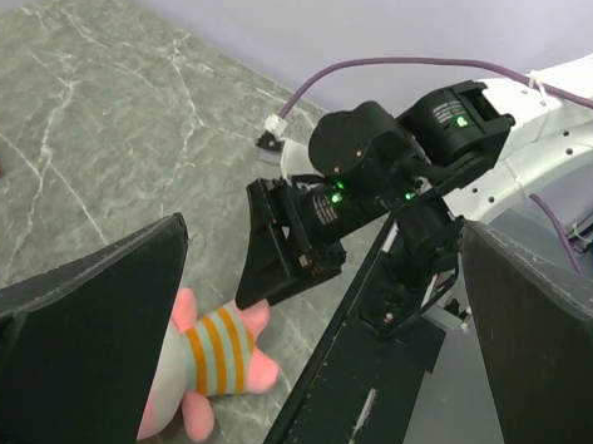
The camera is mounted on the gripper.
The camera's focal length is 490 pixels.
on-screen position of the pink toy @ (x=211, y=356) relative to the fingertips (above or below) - Below.
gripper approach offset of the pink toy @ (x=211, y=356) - 7.7 cm.
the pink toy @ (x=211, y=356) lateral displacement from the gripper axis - Left: 11.9 cm.
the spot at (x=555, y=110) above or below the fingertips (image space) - Above.
